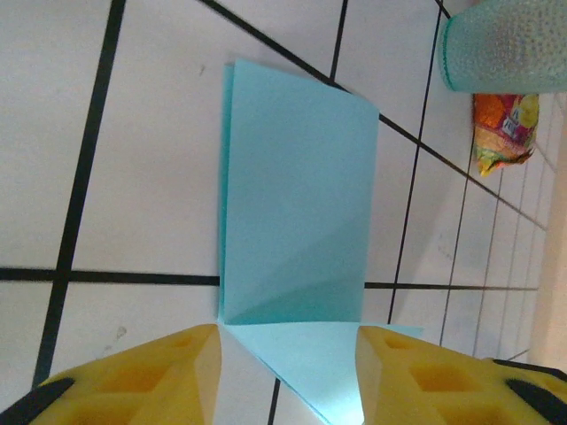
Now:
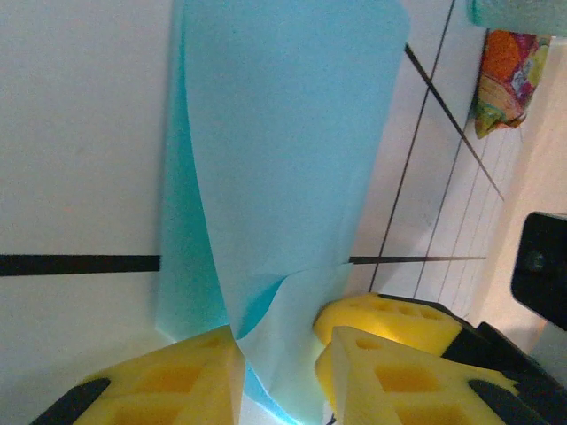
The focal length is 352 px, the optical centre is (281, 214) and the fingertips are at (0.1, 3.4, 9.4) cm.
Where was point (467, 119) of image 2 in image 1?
[469, 163]
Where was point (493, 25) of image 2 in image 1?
[473, 90]
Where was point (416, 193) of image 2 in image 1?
[425, 229]
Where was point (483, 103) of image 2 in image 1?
[480, 148]
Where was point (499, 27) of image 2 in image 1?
[479, 90]
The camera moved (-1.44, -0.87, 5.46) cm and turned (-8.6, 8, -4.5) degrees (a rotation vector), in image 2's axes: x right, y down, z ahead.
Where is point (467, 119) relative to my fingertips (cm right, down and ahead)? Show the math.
Match in image 1: (469, 163)
Lens distortion: small
Without the rotation = (469, 163) rotated by (8.6, -8, 4.5) degrees = (420, 125)
Parallax in x = 420 - 467 = -47 px
Pixels from centre = 420 - 281 = 139 px
Depth = (focal length * move right - pixels from centre * move ahead) / parallax = (352 * (-1.44) - 139 * 5.46) / (-47) = (-506.88 - 758.94) / (-47) = -1265.82 / (-47) = 26.9 cm
Right of the camera ~ 14.3 cm
Down from the camera ~ -7.4 cm
From the fingertips = (right, down, depth) - fingertips = (14.3, -7.4, 26.9) - (0.1, 3.4, 9.4) = (14.2, -10.8, 17.5) cm
Between the fingers? no
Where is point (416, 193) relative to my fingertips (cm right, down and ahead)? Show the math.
Match in image 1: (425, 229)
Lens distortion: small
Without the rotation = (425, 229) rotated by (8.6, -8, 4.5) degrees = (371, 185)
Parallax in x = 371 - 416 = -45 px
Pixels from centre = 371 - 281 = 90 px
Depth = (focal length * move right - pixels from centre * move ahead) / parallax = (352 * (-1.44) - 90 * 5.46) / (-45) = (-506.88 - 491.4) / (-45) = -998.28 / (-45) = 22.2 cm
Right of the camera = (x - centre x) * depth / focal length = (416 - 281) * 22.2 / 352 = 8.5 cm
Down from the camera = (y - centre y) * depth / focal length = (193 - 214) * 22.2 / 352 = -1.3 cm
From the fingertips = (right, down, depth) - fingertips = (8.5, -1.3, 22.2) - (0.1, 3.4, 9.4) = (8.4, -4.7, 12.8) cm
Between the fingers? no
